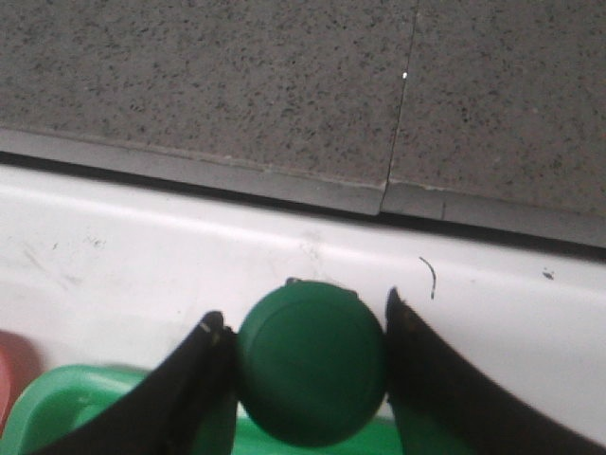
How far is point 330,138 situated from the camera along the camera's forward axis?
220mm

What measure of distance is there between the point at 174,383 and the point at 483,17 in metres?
0.23

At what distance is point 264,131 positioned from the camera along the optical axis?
224 mm

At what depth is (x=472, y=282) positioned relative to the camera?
0.29 metres

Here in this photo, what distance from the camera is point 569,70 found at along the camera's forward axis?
22.4cm

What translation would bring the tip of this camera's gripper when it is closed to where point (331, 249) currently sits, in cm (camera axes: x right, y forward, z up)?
(1.7, 18.4, 1.1)

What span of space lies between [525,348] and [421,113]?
0.511ft

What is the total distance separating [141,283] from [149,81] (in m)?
0.13

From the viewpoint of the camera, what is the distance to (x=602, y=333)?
0.28 metres

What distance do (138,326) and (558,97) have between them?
0.860 feet

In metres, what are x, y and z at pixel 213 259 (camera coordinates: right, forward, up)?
(-0.056, 0.302, -0.028)

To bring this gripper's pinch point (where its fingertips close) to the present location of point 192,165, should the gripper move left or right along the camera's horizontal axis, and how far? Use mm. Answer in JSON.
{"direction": "left", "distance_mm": 56}

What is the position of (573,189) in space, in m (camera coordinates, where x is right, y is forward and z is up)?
(0.120, 0.207, 0.012)

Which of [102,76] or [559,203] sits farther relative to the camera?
[102,76]

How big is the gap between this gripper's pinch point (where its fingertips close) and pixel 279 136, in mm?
127

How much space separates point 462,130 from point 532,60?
2.03 inches

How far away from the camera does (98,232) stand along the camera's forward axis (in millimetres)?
311

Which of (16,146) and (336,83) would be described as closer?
(336,83)

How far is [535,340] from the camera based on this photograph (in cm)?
27.6

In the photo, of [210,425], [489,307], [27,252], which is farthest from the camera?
[27,252]

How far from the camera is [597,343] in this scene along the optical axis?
10.77 inches

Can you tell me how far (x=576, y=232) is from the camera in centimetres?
22.7

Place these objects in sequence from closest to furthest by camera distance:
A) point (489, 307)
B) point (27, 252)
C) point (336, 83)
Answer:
point (336, 83) → point (489, 307) → point (27, 252)

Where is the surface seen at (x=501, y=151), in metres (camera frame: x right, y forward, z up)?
(0.092, 0.214, 0.030)

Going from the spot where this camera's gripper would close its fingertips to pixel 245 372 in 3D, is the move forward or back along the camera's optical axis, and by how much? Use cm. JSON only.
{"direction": "back", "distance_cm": 3.3}

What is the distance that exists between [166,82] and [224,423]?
0.656ft

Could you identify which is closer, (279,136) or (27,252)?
(279,136)
